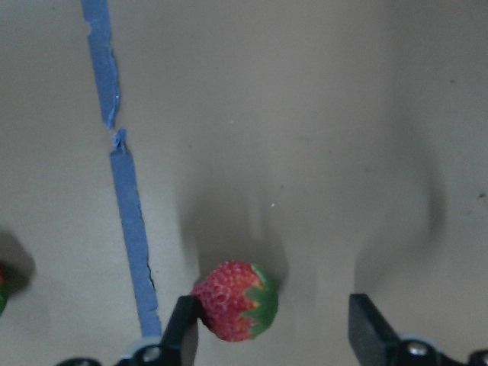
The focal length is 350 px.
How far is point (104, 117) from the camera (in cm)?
14.4
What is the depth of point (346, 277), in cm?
15.9
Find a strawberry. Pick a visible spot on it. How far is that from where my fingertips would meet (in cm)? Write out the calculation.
Where the fingertips would meet: pixel (271, 311), depth ~ 16.0 cm
Strawberry: pixel (238, 295), depth ~ 13.4 cm
Forward = object depth - fingertip depth = 13.4 - 16.0 = -2.6 cm
Right of the fingertips ~ -1.5 cm
Down from the fingertips ~ -1.6 cm
Distance = sqrt(forward**2 + right**2 + down**2) = sqrt((-2.6)**2 + (-1.5)**2 + (-1.6)**2) = 3.4 cm
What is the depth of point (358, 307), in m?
0.140
